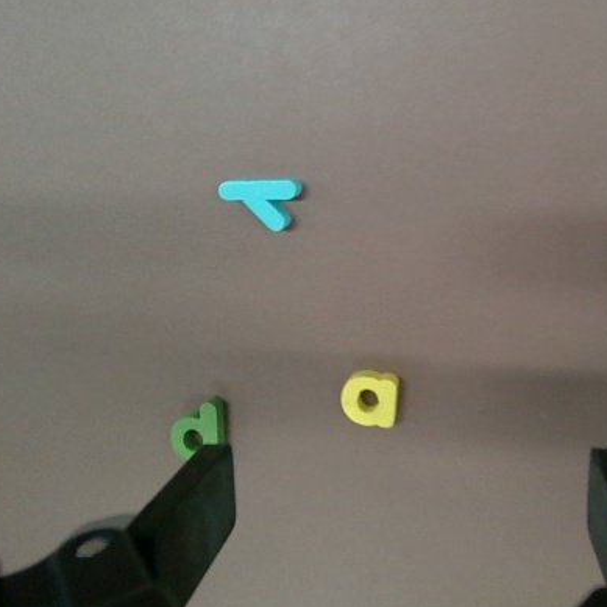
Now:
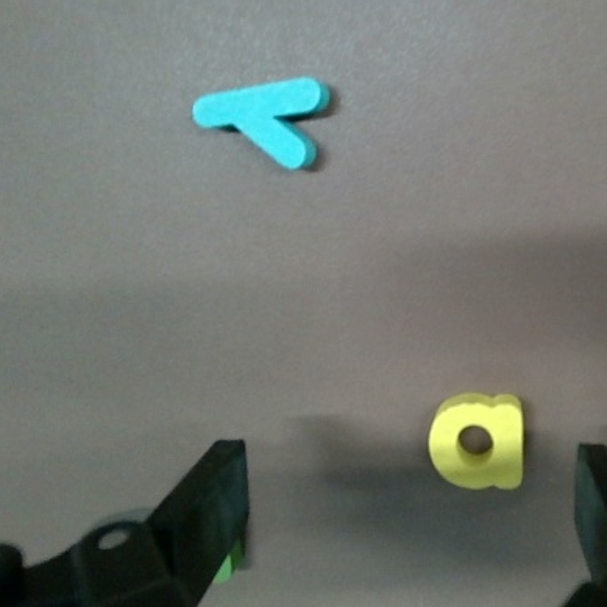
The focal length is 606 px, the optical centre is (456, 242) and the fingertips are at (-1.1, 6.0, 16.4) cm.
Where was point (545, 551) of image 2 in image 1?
[405, 464]
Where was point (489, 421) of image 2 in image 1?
[377, 388]
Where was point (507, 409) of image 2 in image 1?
[388, 383]
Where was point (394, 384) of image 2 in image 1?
[324, 360]
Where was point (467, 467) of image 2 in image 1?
[362, 413]
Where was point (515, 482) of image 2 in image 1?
[390, 424]
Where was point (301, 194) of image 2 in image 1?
[279, 244]
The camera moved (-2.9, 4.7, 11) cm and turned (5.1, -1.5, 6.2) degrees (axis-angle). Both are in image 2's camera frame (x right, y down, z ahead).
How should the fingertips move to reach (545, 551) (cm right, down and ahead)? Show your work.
In image 1: (405, 464)
Lens distortion: small
Without the rotation = (405, 464) rotated by (-5.1, 1.5, -6.2) degrees = (447, 531)
Parallax in x = 447 - 545 = -98 px
Pixels from centre = 447 - 456 = -9 px
Depth = (focal length * move right - pixels from centre * move ahead) / parallax = (606 * (-2.9) - (-9) * 11) / (-98) = (-1757.4 - (-99)) / (-98) = -1658.4 / (-98) = 16.9 cm
Right of the camera = (x - centre x) * depth / focal length = (545 - 456) * 16.9 / 606 = 2.5 cm
Down from the camera = (y - centre y) * depth / focal length = (551 - 242) * 16.9 / 606 = 8.6 cm
From the fingertips = (right, down, depth) - fingertips = (2.5, 8.6, 16.9) - (-1.1, 6.0, 16.4) = (3.6, 2.6, 0.5) cm
Would the fingertips close on that exact spot? no
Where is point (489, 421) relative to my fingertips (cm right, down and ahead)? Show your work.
In image 1: (377, 388)
Lens distortion: small
Without the rotation = (377, 388) rotated by (-5.1, 1.5, -6.2) degrees = (411, 453)
Parallax in x = 411 - 489 = -78 px
Pixels from centre = 411 - 456 = -45 px
Depth = (focal length * move right - pixels from centre * move ahead) / parallax = (606 * (-2.9) - (-45) * 11) / (-78) = (-1757.4 - (-495)) / (-78) = -1262.4 / (-78) = 16.2 cm
Right of the camera = (x - centre x) * depth / focal length = (489 - 456) * 16.2 / 606 = 0.9 cm
Down from the camera = (y - centre y) * depth / focal length = (421 - 242) * 16.2 / 606 = 4.8 cm
From the fingertips = (right, down, depth) - fingertips = (0.9, 4.8, 16.2) - (-1.1, 6.0, 16.4) = (2.0, -1.2, -0.2) cm
Would the fingertips close on that exact spot? maybe
